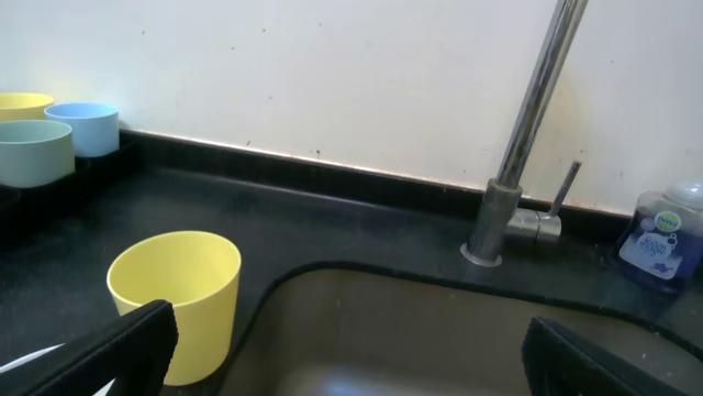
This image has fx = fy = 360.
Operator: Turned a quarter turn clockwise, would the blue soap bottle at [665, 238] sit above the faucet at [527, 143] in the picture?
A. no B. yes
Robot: A
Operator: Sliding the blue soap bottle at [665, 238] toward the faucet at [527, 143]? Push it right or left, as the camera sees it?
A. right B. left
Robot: B
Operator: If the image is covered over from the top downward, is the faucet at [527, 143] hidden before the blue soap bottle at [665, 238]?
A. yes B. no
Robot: A
